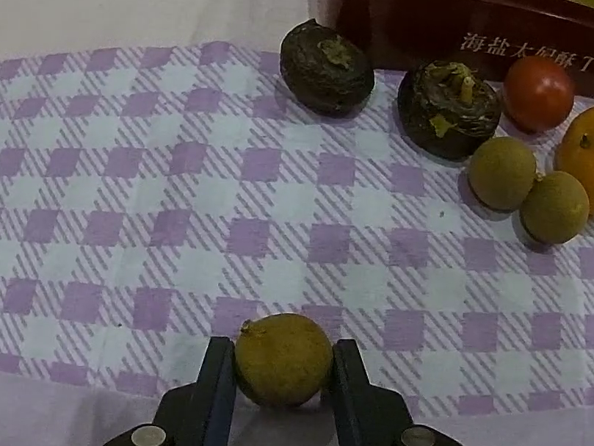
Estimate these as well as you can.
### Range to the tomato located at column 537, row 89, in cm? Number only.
14.7

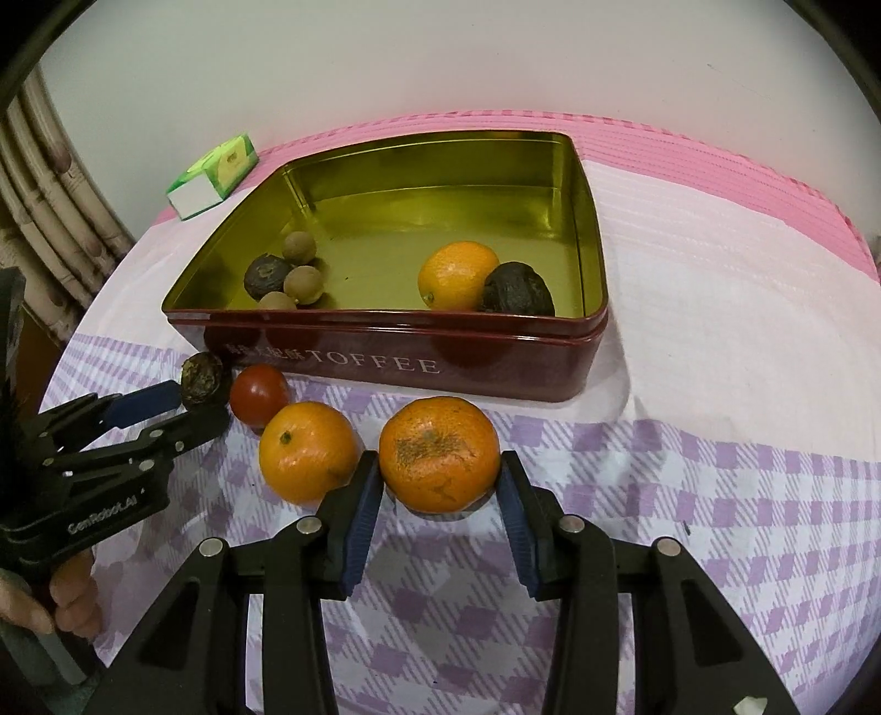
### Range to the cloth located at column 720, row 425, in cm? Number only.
11.5

